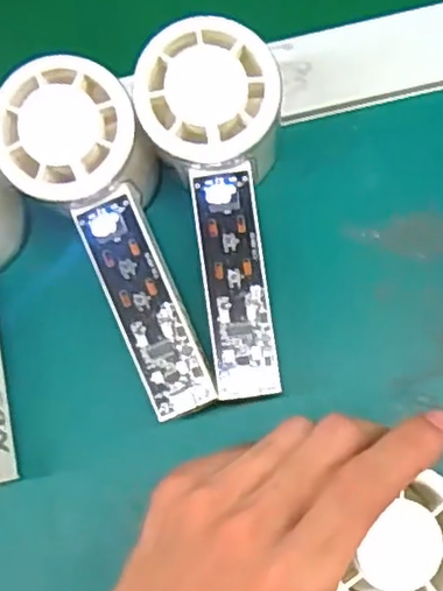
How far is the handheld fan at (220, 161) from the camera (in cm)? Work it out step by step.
Endpoints: (225, 17), (223, 403)
Actual size ≈ 16.3 cm
Size in pixels = √((225 - 223)² + (403 - 17)²) = 386 px
Focal length ≈ 720 px
Distance from the camera = focal length · actual size / size in pixels = 720 · 16.3 / 386 = 30.4 cm
